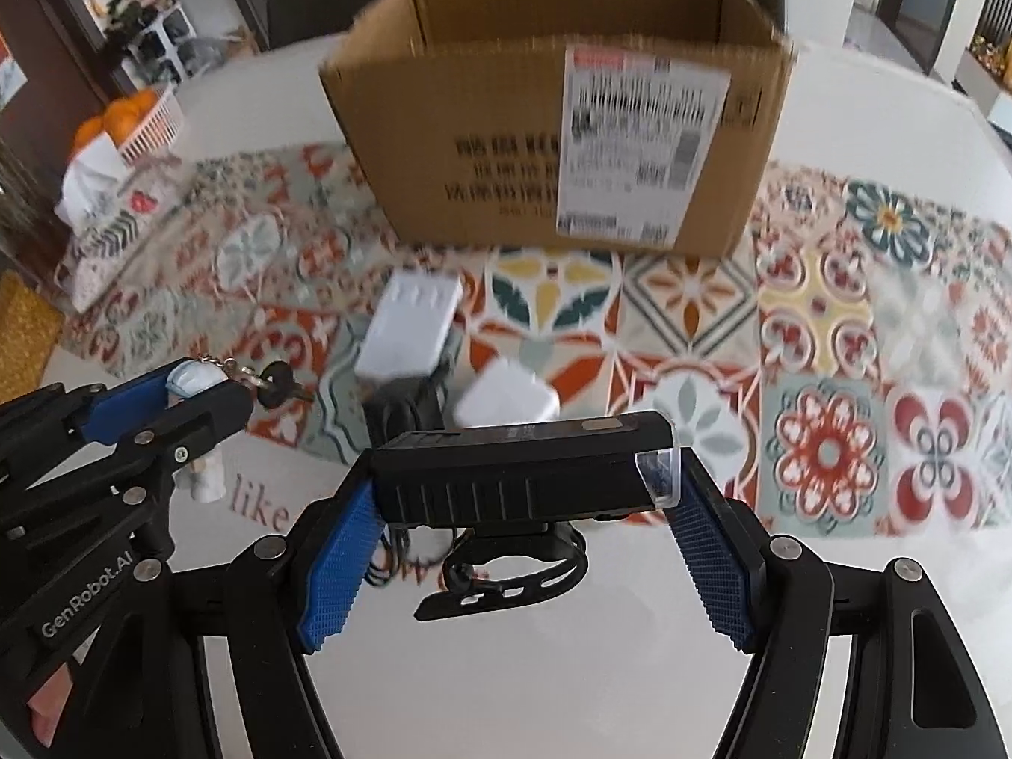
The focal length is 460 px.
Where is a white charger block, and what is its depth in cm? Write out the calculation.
Position in the image: (505, 395)
Edge pixels: (465, 393), (551, 386)
Apparent span = √((551 − 465)² + (393 − 386)²) = 86 px
Actual span ≈ 4.5 cm
Distance from the camera = focal length × actual span ÷ apparent span = 460 × 4.5 ÷ 86 = 24.1 cm
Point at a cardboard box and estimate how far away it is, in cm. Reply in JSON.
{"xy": [460, 81], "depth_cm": 19.7}
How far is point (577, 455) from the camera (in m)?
0.098
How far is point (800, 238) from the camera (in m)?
0.295
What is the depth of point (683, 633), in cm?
19.3
